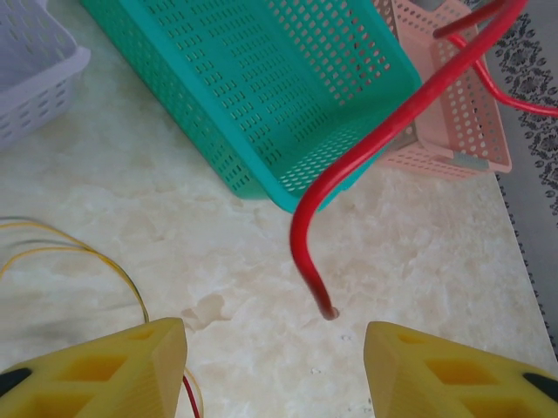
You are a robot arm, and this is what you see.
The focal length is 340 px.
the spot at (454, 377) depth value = 0.07 m
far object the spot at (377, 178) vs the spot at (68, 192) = the spot at (377, 178)
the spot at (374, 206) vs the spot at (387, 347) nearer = the spot at (387, 347)
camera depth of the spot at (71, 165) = 0.28 m
